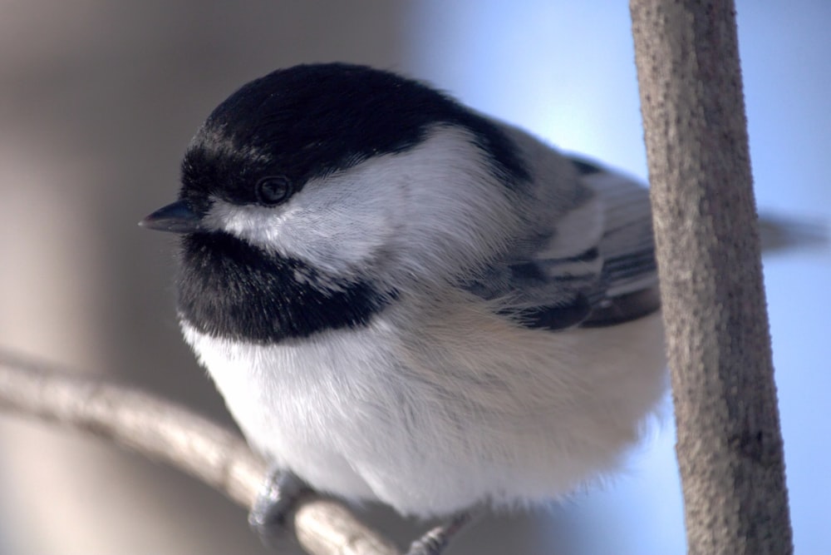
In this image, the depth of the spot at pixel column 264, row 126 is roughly 0.155 metres.
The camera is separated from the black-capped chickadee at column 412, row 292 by 0.166 metres.
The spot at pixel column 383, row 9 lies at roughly 0.235 metres from the camera.
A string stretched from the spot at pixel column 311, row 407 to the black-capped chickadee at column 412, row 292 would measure 0.019 metres.
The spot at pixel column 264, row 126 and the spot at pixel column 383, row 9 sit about 0.086 metres from each other.
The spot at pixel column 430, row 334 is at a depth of 0.167 metres.
